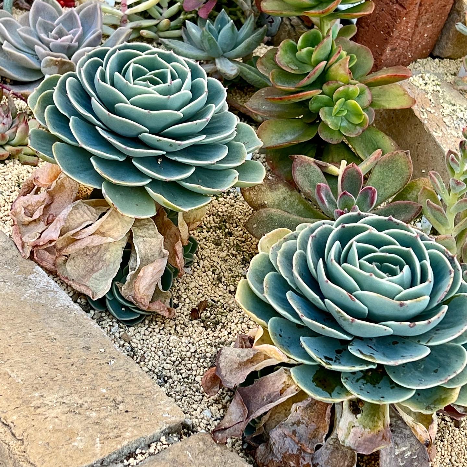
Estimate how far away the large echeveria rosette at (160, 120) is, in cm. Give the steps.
Opposite edges: (29, 142), (262, 142)
Physical span ≈ 15.1 cm
Span in the image = 262 − 29 = 233 px
Focal length ≈ 1360 px
Distance from the camera = focal length × physical span / span in the image = 1360 × 15.1 / 233 = 88.1 cm
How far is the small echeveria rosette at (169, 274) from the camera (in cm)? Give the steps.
Opposite edges: (190, 236), (122, 323)
Physical span ≈ 7.4 cm
Span in the image = √((190 − 122)² + (323 − 236)²) = 110 px
Distance from the camera = focal length × physical span / span in the image = 1360 × 7.4 / 110 = 91.5 cm
